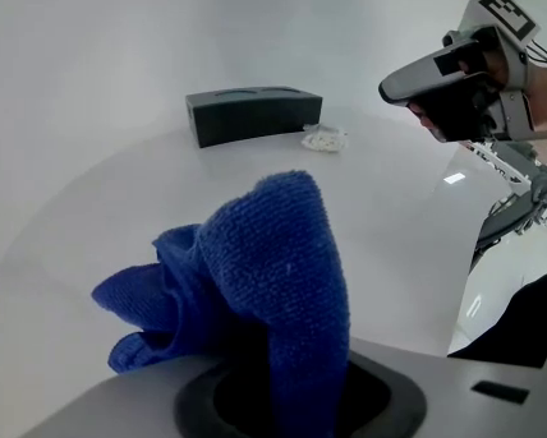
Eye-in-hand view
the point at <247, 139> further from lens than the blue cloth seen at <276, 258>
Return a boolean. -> true
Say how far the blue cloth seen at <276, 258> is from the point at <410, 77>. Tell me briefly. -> Looks like 0.210 m.
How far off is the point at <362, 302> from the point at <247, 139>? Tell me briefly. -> Just about 0.314 m.
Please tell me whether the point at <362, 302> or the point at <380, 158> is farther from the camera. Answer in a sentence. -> I think the point at <380, 158>.
